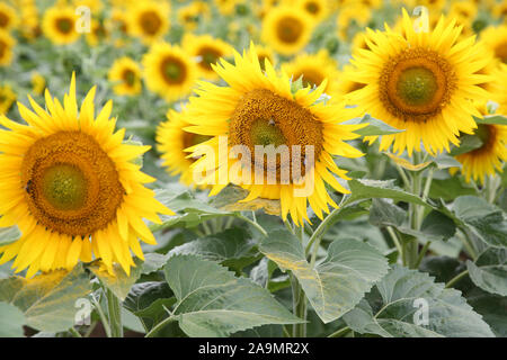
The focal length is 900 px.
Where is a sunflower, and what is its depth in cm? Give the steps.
Position in the image: (267, 126)
Endpoints: (199, 88), (346, 191)
Size in pixels = sqrt((346 - 199)^2 + (191 - 88)^2) = 179 px
True size ≈ 17.7 cm
Depth = focal length * true size / size in pixels = 900 * 17.7 / 179 = 89.0 cm
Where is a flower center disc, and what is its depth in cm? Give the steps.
Position in the image: (71, 183)
Endpoints: (41, 138), (101, 227)
Size in pixels = sqrt((101 - 41)^2 + (227 - 138)^2) = 107 px
True size ≈ 9.8 cm
Depth = focal length * true size / size in pixels = 900 * 9.8 / 107 = 82.4 cm
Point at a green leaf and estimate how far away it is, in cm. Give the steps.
Position in the image: (409, 306)
Endpoints: (346, 314), (488, 325)
Size in pixels = sqrt((488 - 346)^2 + (325 - 314)^2) = 142 px
True size ≈ 14.3 cm
Depth = focal length * true size / size in pixels = 900 * 14.3 / 142 = 90.6 cm
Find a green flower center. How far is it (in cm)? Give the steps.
Position in the image: (64, 187)
Endpoints: (49, 168), (81, 207)
Size in pixels = sqrt((81 - 49)^2 + (207 - 168)^2) = 50 px
True size ≈ 4.7 cm
Depth = focal length * true size / size in pixels = 900 * 4.7 / 50 = 84.6 cm
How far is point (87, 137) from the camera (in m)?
0.809
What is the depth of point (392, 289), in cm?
93.4
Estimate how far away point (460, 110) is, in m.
0.993
